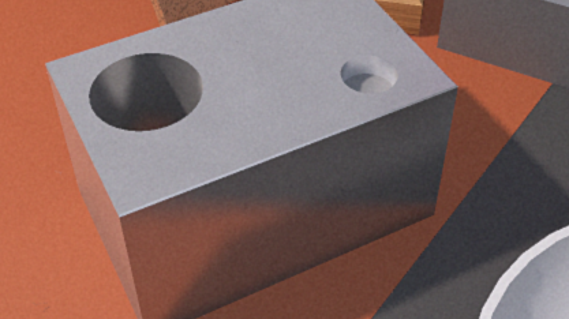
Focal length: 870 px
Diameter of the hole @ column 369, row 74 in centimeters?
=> around 2cm
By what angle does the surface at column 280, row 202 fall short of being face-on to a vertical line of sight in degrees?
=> around 90°
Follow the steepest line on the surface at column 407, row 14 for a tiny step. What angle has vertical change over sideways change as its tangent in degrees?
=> around 90°
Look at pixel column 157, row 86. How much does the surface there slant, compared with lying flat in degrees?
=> around 90°
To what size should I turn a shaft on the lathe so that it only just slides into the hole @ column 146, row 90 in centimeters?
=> around 3cm
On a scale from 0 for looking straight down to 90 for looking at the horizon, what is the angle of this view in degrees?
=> around 42°
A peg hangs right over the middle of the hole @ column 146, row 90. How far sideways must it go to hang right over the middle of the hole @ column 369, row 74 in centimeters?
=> around 7cm
